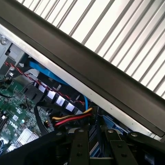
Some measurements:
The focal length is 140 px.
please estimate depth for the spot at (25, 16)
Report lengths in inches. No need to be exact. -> 7 in
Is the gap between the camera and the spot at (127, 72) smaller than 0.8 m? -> yes
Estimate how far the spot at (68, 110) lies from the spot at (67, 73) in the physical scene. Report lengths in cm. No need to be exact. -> 10 cm
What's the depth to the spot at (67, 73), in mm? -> 161 mm
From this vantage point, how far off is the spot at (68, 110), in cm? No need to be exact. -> 24 cm
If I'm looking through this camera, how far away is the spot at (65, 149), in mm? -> 93 mm
